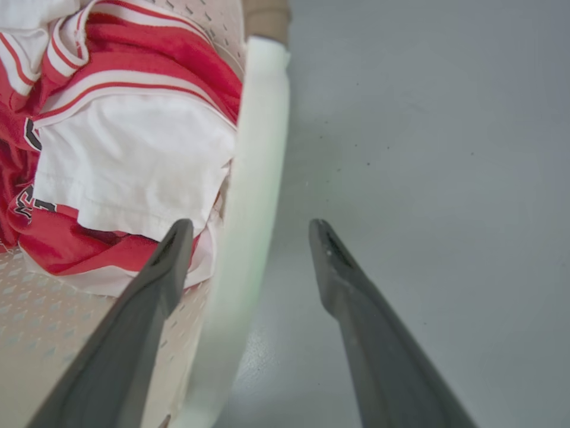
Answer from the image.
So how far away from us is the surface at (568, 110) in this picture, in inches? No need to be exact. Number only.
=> 9
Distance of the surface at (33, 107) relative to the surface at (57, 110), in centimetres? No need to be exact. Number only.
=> 2
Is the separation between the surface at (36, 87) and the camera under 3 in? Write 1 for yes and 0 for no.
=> 0
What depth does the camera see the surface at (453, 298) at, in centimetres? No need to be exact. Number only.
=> 27
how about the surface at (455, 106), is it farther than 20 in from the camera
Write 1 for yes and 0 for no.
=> 0
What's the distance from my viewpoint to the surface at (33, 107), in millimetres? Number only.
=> 176
